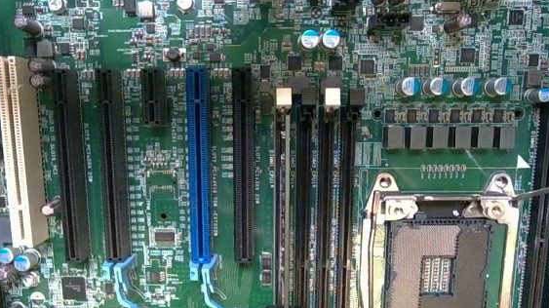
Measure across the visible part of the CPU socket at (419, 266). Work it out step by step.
True size ≈ 7.8 cm
Edge pixels: (359, 263), (513, 273)
Apparent size = √((513 − 359)² + (273 − 263)²) = 154 px
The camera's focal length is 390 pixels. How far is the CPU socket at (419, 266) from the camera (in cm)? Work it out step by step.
Distance from the camera = focal length × true size ÷ apparent size = 390 × 7.8 ÷ 154 = 19.8 cm
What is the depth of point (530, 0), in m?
0.172
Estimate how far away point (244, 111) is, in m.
0.174
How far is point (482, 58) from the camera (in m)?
0.176
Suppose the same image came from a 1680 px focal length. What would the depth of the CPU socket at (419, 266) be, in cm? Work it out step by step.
Distance from the camera = focal length × true size ÷ apparent size = 1680 × 7.8 ÷ 154 = 85.1 cm
